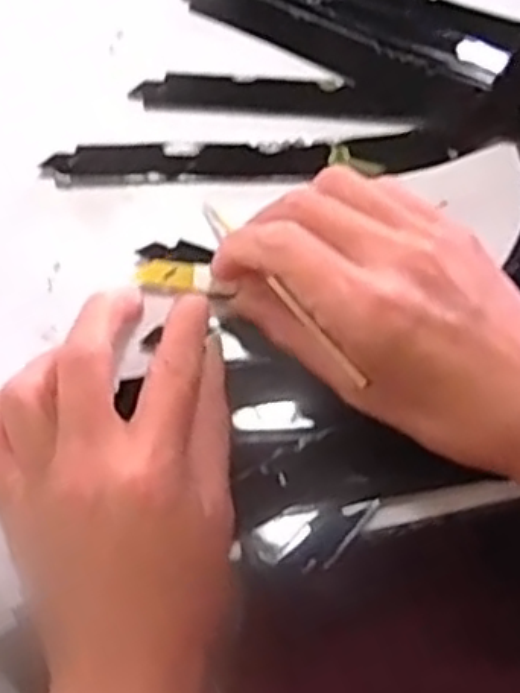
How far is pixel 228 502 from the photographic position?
0.335 meters

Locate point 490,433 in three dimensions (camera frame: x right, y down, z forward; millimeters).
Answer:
(74, 27, 313)

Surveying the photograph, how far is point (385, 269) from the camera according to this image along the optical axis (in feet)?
0.977

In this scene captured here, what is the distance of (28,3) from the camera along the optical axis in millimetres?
379

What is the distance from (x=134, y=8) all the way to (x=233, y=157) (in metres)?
0.082

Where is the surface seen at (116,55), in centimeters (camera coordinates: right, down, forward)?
(-6.2, -12.6, 38.0)

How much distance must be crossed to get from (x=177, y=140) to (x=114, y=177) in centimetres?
3.0

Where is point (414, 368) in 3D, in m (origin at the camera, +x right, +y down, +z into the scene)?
(0.049, 0.006, 0.303)

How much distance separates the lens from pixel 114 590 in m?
0.305

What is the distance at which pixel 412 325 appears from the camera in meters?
0.294

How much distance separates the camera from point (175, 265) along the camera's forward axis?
36.1cm

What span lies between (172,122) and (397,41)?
102mm

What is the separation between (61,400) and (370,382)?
0.106 metres

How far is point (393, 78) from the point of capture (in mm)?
379

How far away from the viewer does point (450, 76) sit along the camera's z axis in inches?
14.86

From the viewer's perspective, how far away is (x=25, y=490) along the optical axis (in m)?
0.323
